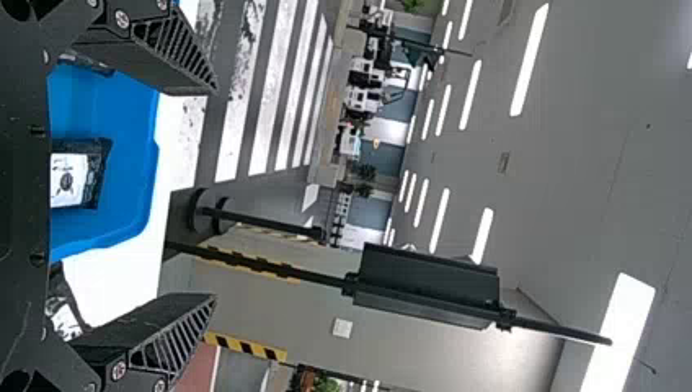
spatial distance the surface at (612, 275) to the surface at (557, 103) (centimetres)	189
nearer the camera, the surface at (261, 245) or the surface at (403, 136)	surface at (261, 245)
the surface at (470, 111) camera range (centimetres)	637
